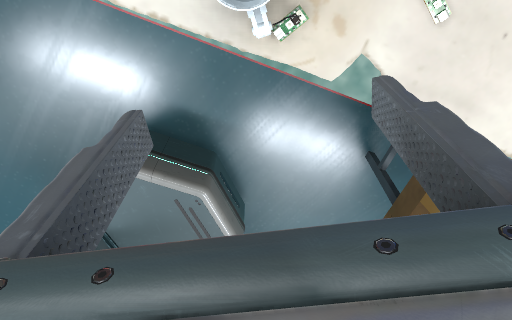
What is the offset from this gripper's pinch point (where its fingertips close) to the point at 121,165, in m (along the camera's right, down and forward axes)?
(-0.064, 0.029, -0.036)

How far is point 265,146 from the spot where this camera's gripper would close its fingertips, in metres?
0.979

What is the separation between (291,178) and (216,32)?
3.198 ft

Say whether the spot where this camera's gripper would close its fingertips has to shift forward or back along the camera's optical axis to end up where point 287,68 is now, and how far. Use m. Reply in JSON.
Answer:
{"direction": "forward", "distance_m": 0.105}

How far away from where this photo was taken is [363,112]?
1128 millimetres

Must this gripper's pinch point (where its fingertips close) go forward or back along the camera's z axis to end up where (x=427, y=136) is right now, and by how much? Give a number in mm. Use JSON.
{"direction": "back", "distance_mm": 75}

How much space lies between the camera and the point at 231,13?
29.0 cm

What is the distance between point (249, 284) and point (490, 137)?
0.357 m

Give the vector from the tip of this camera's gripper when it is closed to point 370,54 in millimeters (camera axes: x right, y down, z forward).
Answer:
(96, -63, 99)

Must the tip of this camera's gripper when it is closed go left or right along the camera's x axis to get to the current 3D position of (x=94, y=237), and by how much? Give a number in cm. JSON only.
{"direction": "left", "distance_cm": 6.3}

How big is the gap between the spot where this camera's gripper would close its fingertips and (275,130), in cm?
95.5

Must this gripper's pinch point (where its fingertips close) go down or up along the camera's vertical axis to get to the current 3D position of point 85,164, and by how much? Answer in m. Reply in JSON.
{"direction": "down", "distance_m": 0.029}

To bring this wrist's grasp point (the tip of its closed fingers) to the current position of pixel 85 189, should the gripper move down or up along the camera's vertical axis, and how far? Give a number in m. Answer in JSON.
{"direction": "down", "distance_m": 0.038}

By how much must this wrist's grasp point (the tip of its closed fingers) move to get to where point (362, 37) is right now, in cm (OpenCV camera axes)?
(8.8, -7.5, 9.2)

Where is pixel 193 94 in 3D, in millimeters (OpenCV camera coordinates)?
(-191, -200, 1099)

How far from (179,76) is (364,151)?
2.098 feet

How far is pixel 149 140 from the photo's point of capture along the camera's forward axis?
0.210m

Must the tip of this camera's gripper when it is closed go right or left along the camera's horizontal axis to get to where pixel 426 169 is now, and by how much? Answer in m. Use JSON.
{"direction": "right", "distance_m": 0.064}

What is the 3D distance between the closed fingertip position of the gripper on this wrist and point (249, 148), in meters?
0.982

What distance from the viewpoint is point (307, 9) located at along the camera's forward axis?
288 millimetres
